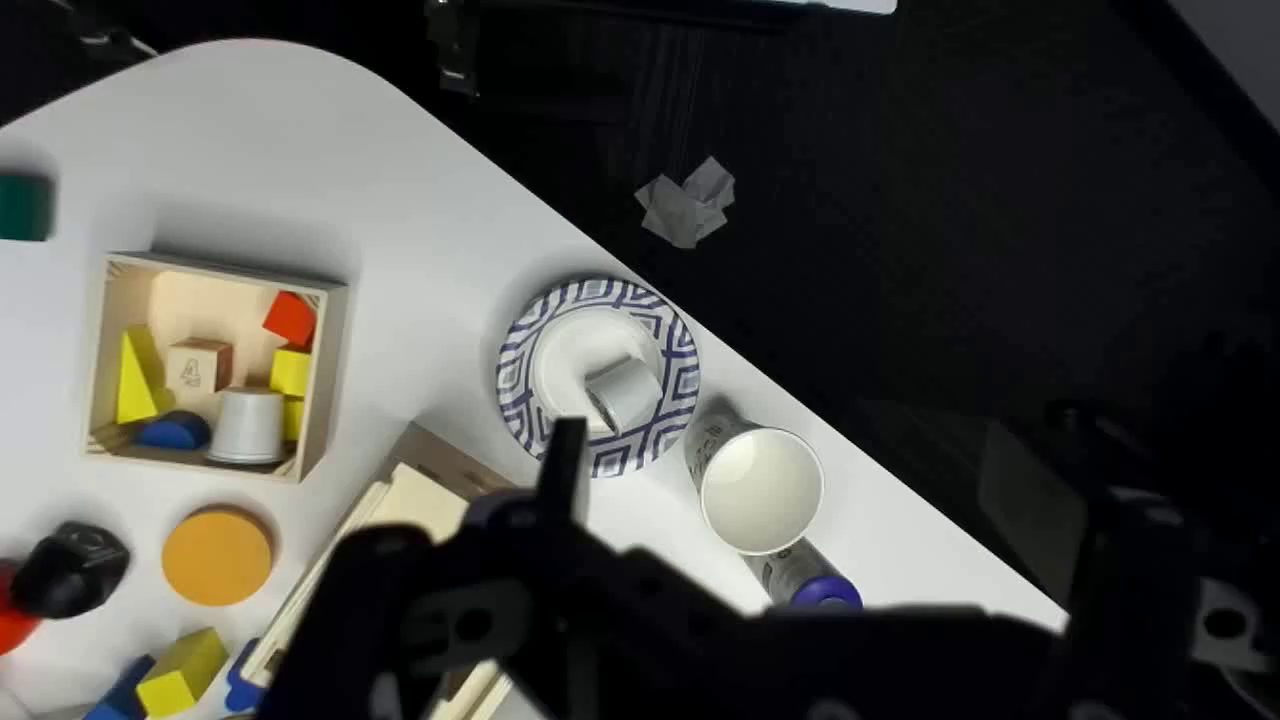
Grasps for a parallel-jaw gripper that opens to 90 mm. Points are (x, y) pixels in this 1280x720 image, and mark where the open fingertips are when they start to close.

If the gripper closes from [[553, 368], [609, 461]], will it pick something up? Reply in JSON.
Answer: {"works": false, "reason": "misses"}

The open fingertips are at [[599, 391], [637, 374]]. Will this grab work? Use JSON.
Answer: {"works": false, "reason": "too_narrow"}

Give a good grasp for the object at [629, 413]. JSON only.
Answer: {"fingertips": [[588, 422], [652, 354]]}

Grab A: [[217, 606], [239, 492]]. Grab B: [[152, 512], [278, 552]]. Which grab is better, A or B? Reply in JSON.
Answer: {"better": "A", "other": "blocked"}

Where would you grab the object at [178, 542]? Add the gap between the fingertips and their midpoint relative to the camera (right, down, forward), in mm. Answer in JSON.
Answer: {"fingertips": [[155, 555], [277, 510]], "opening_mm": 87, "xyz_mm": [-305, 121, 522]}

